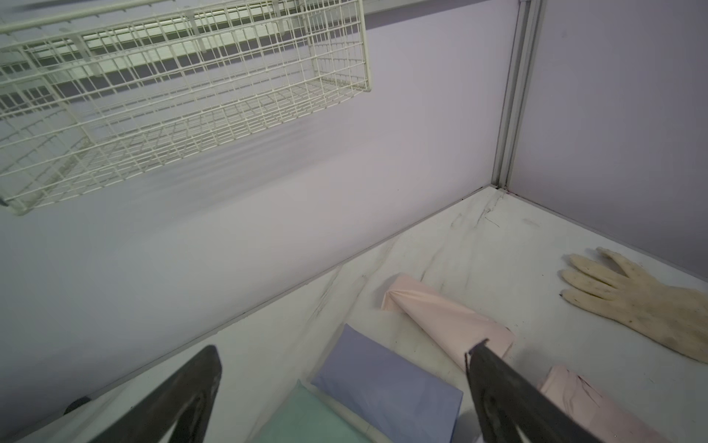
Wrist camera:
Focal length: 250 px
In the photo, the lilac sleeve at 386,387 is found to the right of the gripper.
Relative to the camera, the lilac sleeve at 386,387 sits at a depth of 30.1 centimeters.
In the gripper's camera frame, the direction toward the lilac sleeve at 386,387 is down.
